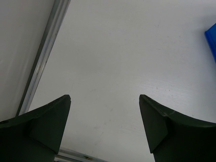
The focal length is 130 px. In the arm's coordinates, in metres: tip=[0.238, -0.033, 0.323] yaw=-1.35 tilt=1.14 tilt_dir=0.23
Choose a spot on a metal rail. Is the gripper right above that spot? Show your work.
Metal rail: at (44, 57)
Where the gripper would land: (109, 110)
Error right in the image ≈ -0.250 m
Error up in the image ≈ 0.200 m
Image right, in the arm's axes = (cos(yaw), sin(yaw)) = (cos(-1.35), sin(-1.35)) = (0.219, -0.976)
Image up, in the arm's axes = (-sin(yaw), cos(yaw)) = (0.976, 0.219)
Move = error right * image right + error up * image up = -0.250 * (0.219, -0.976) + 0.200 * (0.976, 0.219) = (0.140, 0.288) m
Target = tip + move = (0.238, -0.033) + (0.140, 0.288) = (0.378, 0.255) m
Distance to move = sqrt(0.140^2 + 0.288^2) = 0.320 m
Lined up (within 0.02 m)? 0.320 >= 0.02, so no
